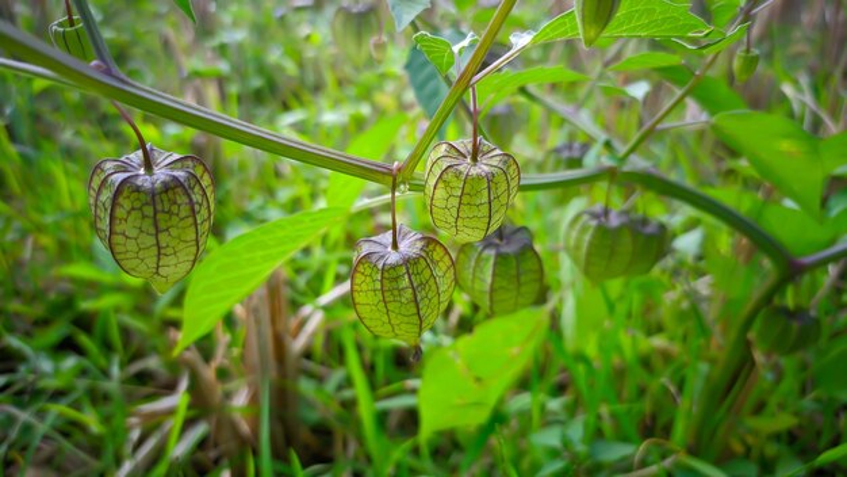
The distance between the lens and the fruit stalk @ <138, 137> is 21.5 cm.
Measured in 3D, the distance from the plant stem @ <731, 366> to the green leaf @ <245, 267> is 16.0 cm.
As far as I can tell, the pale green fruit @ <401, 283> is 23.2 cm from the camera.
